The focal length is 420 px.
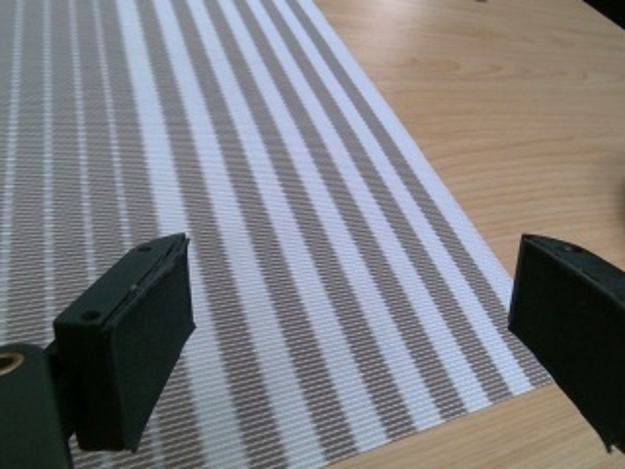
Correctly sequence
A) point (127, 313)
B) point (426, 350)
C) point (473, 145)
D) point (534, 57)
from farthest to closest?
point (534, 57)
point (473, 145)
point (426, 350)
point (127, 313)

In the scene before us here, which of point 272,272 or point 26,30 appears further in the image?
point 26,30

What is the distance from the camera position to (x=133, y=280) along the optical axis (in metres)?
0.073

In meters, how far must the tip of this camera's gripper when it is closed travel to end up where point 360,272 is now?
0.065

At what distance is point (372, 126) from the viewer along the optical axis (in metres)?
0.247

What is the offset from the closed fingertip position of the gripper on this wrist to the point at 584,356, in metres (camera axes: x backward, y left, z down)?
(0.038, -0.038, 0.015)

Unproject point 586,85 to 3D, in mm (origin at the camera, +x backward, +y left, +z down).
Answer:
(-397, -260, -142)

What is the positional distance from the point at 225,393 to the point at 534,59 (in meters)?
0.419

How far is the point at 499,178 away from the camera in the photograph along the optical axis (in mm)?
253

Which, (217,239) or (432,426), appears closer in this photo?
(432,426)

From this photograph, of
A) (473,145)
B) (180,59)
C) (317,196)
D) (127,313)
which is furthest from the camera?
(473,145)

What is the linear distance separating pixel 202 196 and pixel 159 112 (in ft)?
0.188

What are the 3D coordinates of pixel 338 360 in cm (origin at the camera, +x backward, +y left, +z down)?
(-14.8, -0.9, 4.4)

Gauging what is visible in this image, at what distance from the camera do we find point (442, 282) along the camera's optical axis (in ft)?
0.608

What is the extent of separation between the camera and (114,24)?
240 mm

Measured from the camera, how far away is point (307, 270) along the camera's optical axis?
170 millimetres

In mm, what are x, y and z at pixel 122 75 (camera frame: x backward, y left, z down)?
(-215, 97, -81)

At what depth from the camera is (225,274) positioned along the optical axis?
6.24 inches

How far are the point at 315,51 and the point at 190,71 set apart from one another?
9.5 centimetres

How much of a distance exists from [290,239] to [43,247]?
90 millimetres

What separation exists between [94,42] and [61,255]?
139 mm

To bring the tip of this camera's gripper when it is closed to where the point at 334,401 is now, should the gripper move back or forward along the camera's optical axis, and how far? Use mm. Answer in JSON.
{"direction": "forward", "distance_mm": 26}

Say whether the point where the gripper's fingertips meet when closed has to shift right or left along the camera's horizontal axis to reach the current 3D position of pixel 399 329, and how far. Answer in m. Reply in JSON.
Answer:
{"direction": "right", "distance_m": 0.023}

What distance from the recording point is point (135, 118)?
0.198m

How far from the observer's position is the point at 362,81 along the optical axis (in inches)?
10.97

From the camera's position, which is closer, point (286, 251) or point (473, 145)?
point (286, 251)
